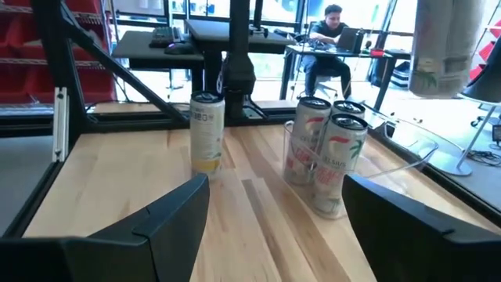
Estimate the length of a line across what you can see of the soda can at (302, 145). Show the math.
True size ≈ 16.1 cm
Edge pixels: (292, 183), (316, 98)
Apparent size = √((316 − 292)² + (183 − 98)²) = 88 px
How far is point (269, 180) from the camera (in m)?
0.488
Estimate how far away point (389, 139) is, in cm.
65.3
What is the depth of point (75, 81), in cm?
51.4
